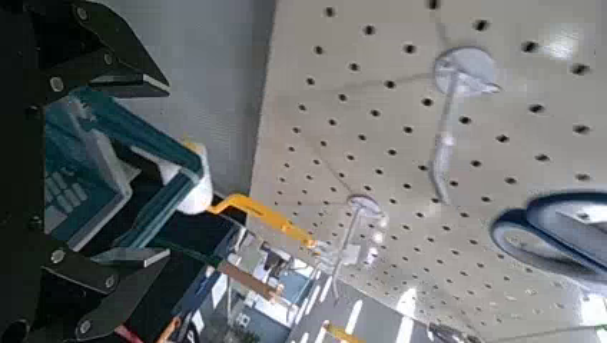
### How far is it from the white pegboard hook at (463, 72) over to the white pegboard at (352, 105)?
8.3 cm.

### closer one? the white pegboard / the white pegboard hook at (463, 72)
The white pegboard hook.

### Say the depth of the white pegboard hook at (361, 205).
33.2 cm.

